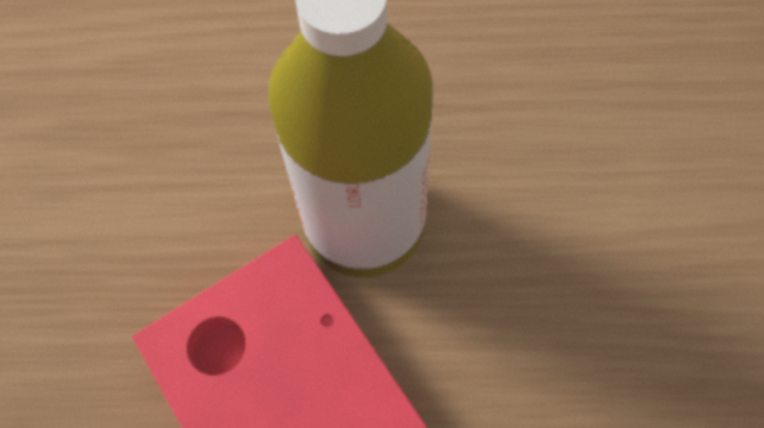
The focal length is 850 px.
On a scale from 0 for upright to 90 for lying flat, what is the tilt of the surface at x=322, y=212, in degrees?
0°

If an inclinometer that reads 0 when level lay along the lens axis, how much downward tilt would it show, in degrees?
67°

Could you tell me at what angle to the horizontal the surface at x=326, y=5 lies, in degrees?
0°

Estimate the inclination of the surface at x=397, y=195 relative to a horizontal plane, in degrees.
90°

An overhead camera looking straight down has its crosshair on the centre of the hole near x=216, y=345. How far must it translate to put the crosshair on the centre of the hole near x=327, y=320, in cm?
5 centimeters

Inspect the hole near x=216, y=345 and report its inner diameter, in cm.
3 centimeters

